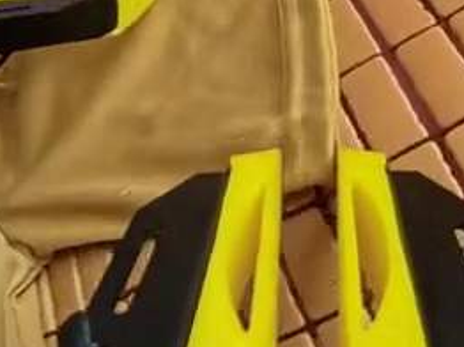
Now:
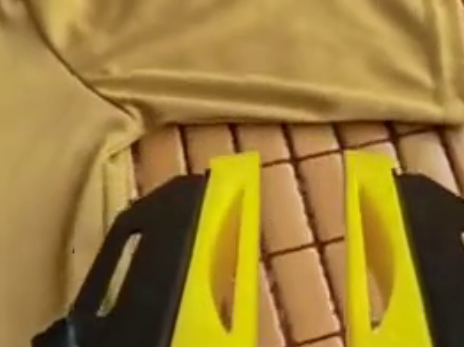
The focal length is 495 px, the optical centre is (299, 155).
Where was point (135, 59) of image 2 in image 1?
[37, 187]
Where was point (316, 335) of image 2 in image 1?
out of view
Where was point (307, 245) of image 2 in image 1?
out of view
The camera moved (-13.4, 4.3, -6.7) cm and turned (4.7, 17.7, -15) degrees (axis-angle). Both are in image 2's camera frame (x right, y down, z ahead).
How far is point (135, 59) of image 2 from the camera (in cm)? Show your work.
Match in image 1: (37, 187)
Lens distortion: too large to triangulate
Estimated depth ≈ 27.5 cm
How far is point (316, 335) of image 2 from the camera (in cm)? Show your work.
Match in image 1: out of view, so can't triangulate
Estimated depth ≈ 22.2 cm
